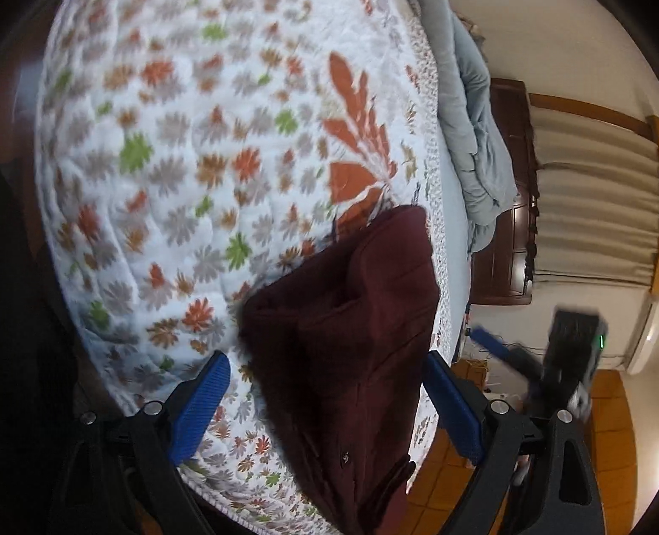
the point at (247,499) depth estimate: 12.1 cm
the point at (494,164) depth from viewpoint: 98.7 cm
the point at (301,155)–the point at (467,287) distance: 175.7 cm
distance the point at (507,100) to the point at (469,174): 111.0 cm
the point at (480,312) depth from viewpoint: 208.3 cm
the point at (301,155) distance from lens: 12.2 cm
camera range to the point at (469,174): 98.0 cm
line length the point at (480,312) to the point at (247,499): 244.6 cm
